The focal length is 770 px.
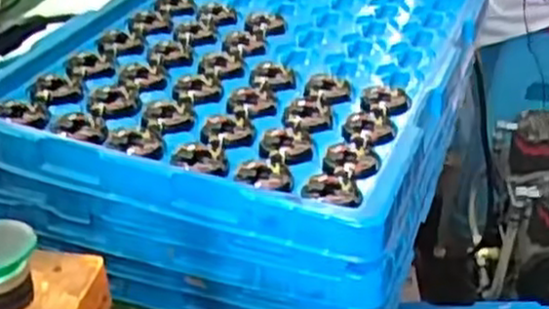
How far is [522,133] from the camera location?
100.8 centimetres

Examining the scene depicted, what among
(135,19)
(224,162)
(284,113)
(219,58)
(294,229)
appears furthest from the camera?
(135,19)

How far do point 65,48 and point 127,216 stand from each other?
166 millimetres

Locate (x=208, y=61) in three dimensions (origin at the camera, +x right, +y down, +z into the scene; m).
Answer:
(-0.046, -0.064, 0.539)

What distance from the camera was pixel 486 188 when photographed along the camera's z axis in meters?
1.108

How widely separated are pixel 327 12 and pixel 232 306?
286 mm

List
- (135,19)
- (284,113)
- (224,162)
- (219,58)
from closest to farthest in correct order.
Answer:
(224,162)
(284,113)
(219,58)
(135,19)

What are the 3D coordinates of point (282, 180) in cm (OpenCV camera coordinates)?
(0.5, 1.4, 42.6)

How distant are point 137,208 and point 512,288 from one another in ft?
2.208

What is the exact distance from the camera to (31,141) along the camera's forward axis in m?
0.442

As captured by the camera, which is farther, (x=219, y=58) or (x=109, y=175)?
(x=219, y=58)

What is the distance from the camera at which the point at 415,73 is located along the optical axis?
0.544 meters

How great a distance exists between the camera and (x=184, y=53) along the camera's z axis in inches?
21.57

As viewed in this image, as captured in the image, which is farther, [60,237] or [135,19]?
[135,19]

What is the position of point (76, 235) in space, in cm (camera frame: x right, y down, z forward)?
(-11.3, 4.6, 45.4)

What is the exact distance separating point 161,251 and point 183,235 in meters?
0.020

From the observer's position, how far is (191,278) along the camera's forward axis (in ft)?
1.436

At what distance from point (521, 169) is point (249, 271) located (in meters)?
0.718

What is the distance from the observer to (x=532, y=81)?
1553 mm

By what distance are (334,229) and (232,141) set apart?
0.342 feet

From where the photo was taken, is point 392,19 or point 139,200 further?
point 392,19

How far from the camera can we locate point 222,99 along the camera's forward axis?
0.504m

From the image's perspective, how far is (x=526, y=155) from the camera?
3.308 feet
